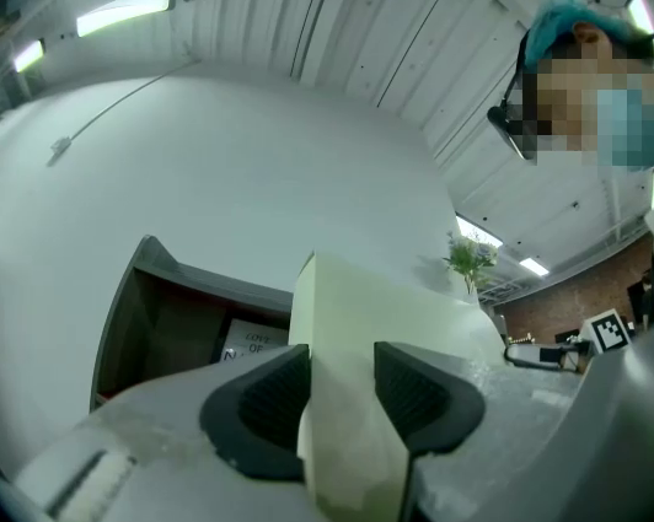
Q: Can you tell how far the spot at pixel (257, 333) is from the camera? Give it in inches. Leave out the unit.
A: 13.7
Q: Range to the spot at pixel (346, 134)? Give it in inches. Leave out the unit.
A: 31.4
Q: am i right that the spot at pixel (379, 375) is further from camera than the spot at pixel (480, 161)
Reply YES or NO.
A: NO.
